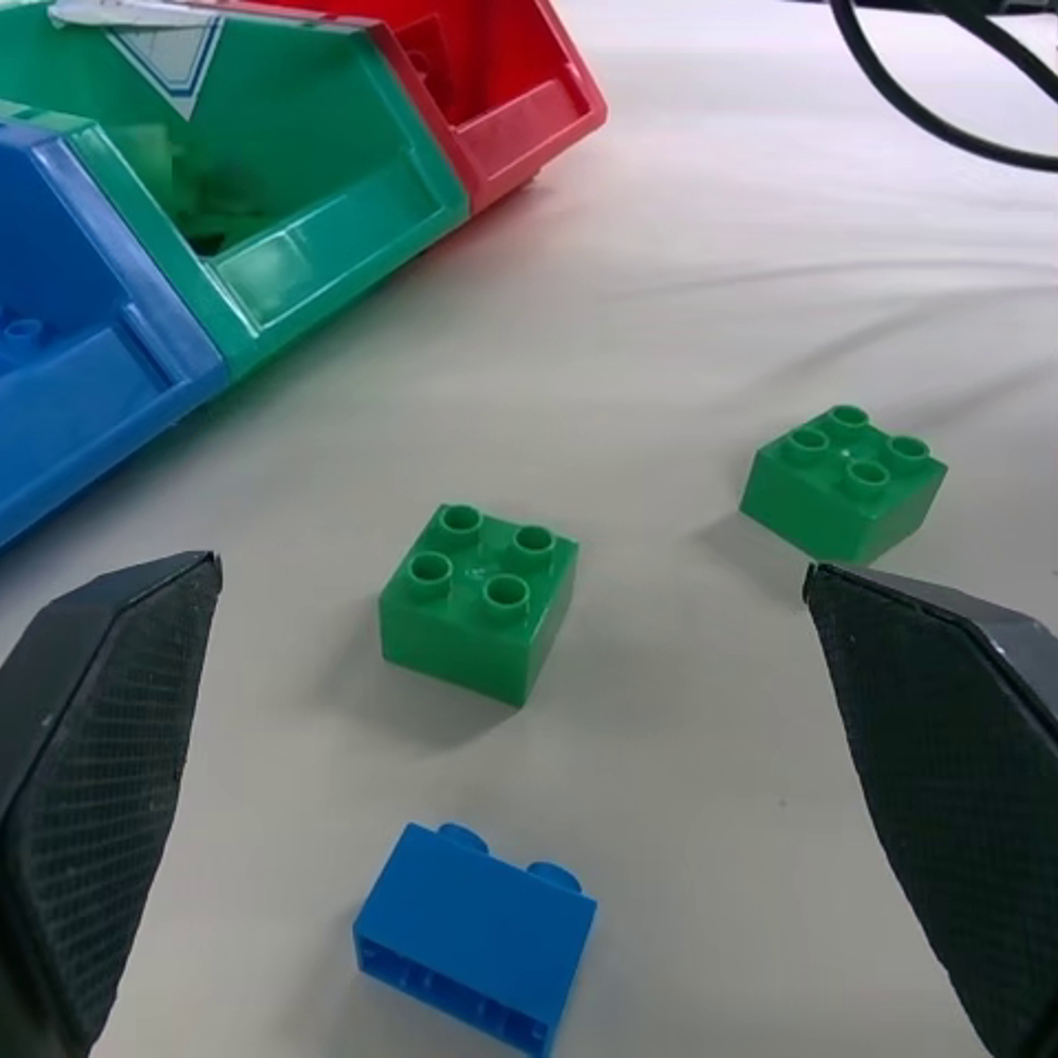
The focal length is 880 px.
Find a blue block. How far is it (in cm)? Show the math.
Pixel: (481, 937)
Endpoints: (379, 878), (574, 976)
Span in the image = √((574 - 379)² + (976 - 878)²) = 218 px
Actual span ≈ 3.1 cm
Distance = focal length · actual span / span in the image = 880 · 3.1 / 218 = 12.5 cm
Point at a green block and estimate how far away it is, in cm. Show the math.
Pixel: (477, 600)
Endpoints: (446, 679), (502, 521)
Span in the image = √((502 - 446)² + (679 - 521)²) = 168 px
Actual span ≈ 3.5 cm
Distance = focal length · actual span / span in the image = 880 · 3.5 / 168 = 18.3 cm
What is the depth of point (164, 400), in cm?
19.6
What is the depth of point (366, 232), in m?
0.26
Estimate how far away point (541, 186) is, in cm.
37.6
